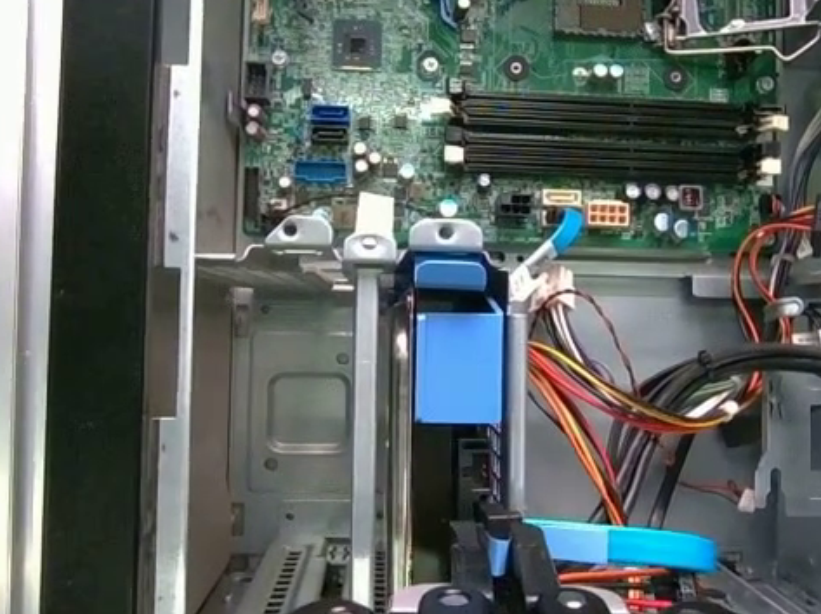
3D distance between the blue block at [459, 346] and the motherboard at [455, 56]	19cm
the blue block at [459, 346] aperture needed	2cm
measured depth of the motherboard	31cm
